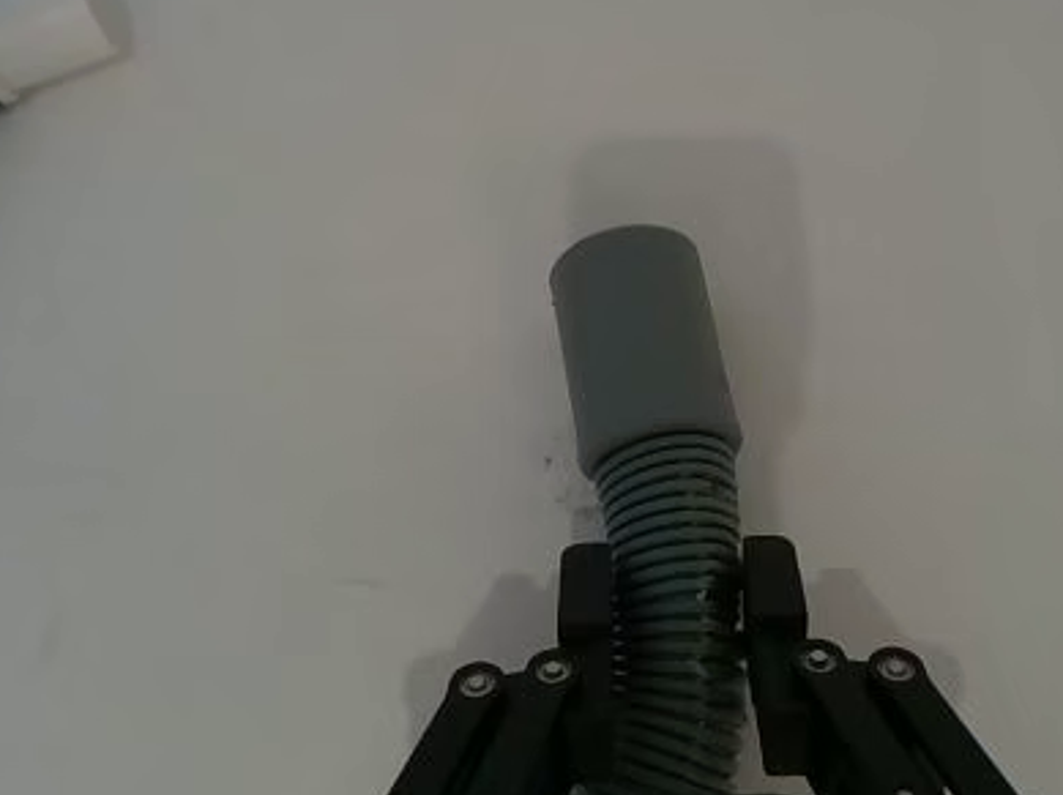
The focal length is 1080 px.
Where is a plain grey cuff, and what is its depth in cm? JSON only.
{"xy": [638, 342], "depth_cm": 17.2}
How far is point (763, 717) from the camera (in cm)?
14.8
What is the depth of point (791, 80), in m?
0.218
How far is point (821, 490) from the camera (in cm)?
18.3
